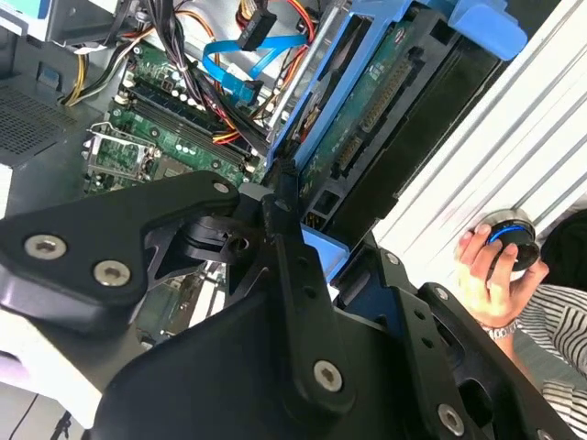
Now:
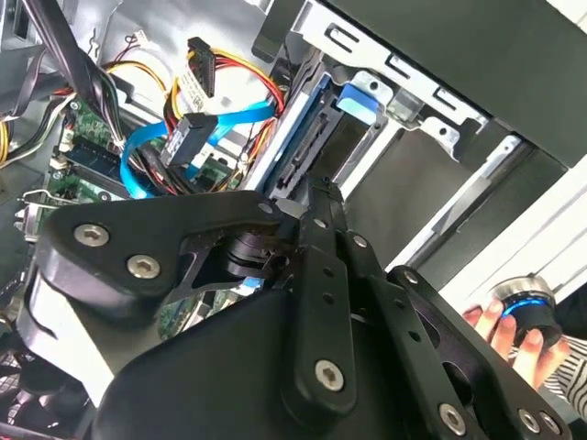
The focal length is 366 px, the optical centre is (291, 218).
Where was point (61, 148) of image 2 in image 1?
[126, 85]
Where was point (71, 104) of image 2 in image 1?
[135, 48]
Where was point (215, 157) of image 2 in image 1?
hidden
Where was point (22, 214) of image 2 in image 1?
[88, 145]
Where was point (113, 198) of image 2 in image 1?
[161, 134]
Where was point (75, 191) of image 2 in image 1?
[131, 127]
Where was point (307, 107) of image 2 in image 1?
[338, 20]
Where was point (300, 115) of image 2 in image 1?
[332, 26]
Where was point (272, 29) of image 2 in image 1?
out of view
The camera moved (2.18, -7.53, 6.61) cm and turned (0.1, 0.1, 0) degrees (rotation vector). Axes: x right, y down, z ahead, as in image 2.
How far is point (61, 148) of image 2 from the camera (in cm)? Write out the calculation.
In image 1: (126, 85)
Lens distortion: small
Corrected for the turn = (126, 85) rotated by (-0.1, -0.1, 0) degrees = (125, 86)
Disparity in x = 125 - 61 = 64 px
Pixels from centre = 125 - 291 = -166 px
Depth = (focal length × move right - pixels from centre × move ahead) / disparity = (366 × 2.18 - (-166) × 6.61) / 64 = (797.88 - (-1097.26)) / 64 = 1895.14 / 64 = 29.6 cm
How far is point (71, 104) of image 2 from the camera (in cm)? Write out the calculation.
In image 1: (135, 48)
Lens distortion: small
Corrected for the turn = (135, 48) rotated by (-0.1, -0.1, 0) degrees = (134, 49)
Disparity in x = 134 - 71 = 63 px
Pixels from centre = 134 - 291 = -157 px
Depth = (focal length × move right - pixels from centre × move ahead) / disparity = (366 × 2.18 - (-157) × 6.61) / 63 = (797.88 - (-1037.77)) / 63 = 1835.65 / 63 = 29.1 cm
